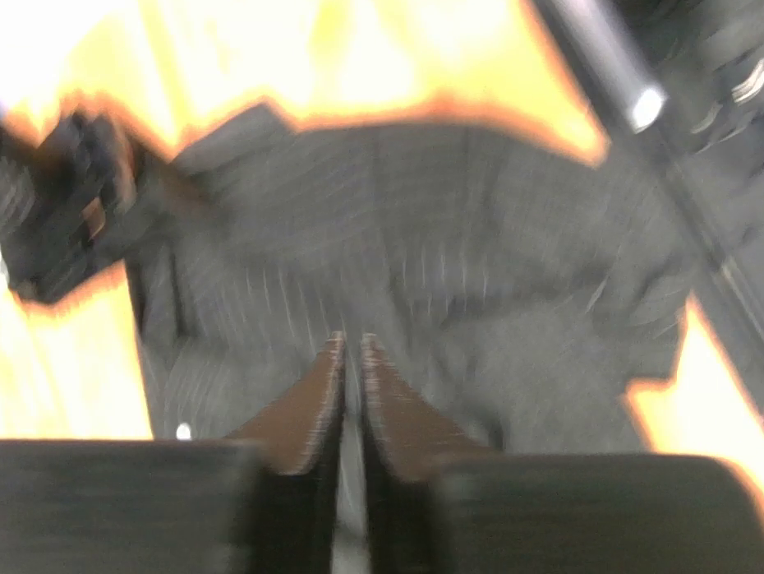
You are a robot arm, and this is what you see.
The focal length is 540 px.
Q: How much space is there between your fingertips and the shirt near [514, 266] in cm? Answer in a sentence.
A: It's 19.2 cm.
